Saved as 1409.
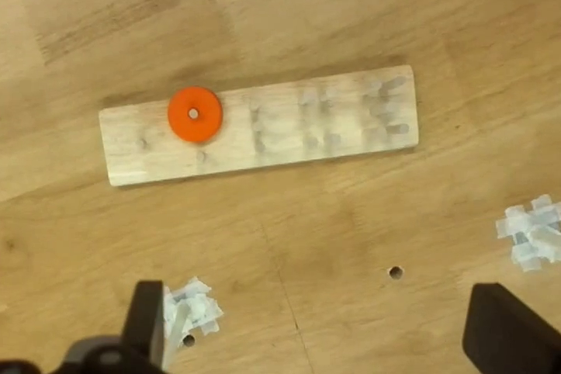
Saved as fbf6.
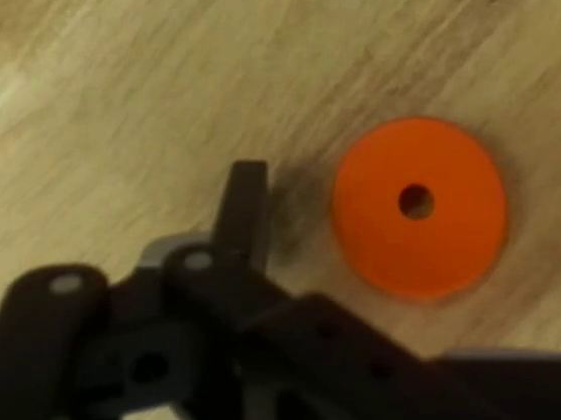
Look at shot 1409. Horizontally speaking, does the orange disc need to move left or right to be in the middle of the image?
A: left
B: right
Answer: B
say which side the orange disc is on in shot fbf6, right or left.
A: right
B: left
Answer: A
